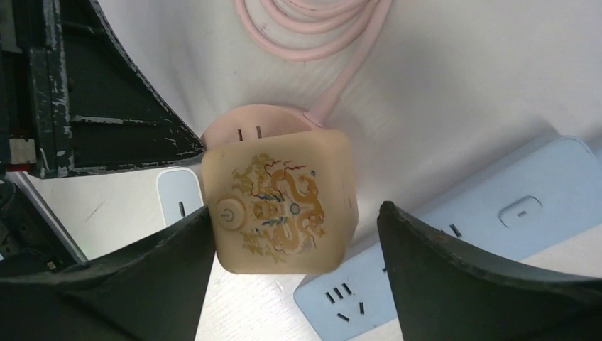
1. Does the light blue power strip fall inside the right half of the frame?
Options: yes | no
yes
2. Which direction would be a mistaken instruction for sliding from the beige cube plug over to the light blue power strip in this image, right or left?
Options: left | right
left
